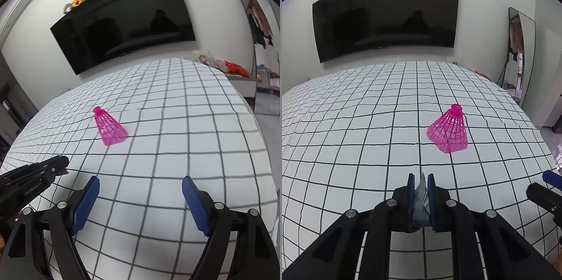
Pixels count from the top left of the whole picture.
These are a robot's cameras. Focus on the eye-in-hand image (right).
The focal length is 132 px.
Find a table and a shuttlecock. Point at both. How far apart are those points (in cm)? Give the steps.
Table: pixel (335, 133), depth ≈ 22.2 cm
Shuttlecock: pixel (448, 131), depth ≈ 18.7 cm
Difference in the image plane ≈ 20.9 cm
Depth difference = 22.2 - 18.7 = 3.5 cm
Total distance = √(difference in the image plane² + depth difference²) = √(20.9² + 3.5²) = 21.2 cm
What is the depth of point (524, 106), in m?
1.30
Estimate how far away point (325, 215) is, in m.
0.13
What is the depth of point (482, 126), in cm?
24.4
